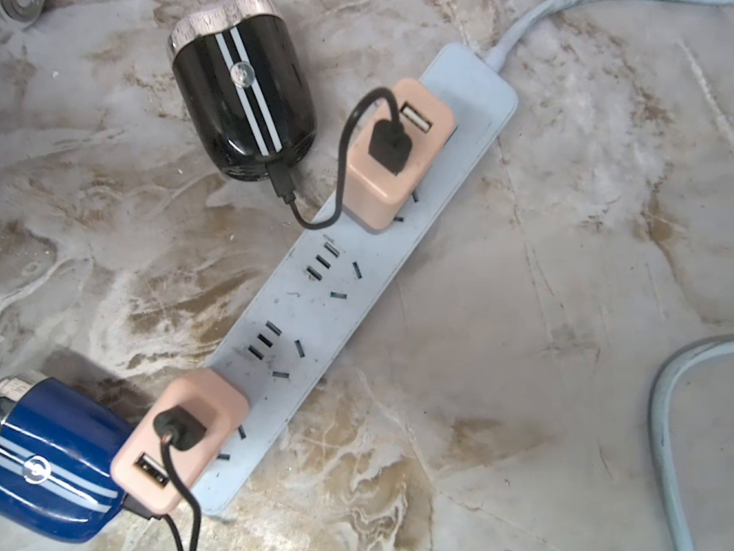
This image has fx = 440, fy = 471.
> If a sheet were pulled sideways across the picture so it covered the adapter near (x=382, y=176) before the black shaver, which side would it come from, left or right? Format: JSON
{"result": "right"}
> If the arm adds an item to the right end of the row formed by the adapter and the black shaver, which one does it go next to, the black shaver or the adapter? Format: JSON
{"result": "the adapter"}
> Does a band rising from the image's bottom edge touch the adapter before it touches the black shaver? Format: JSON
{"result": "yes"}
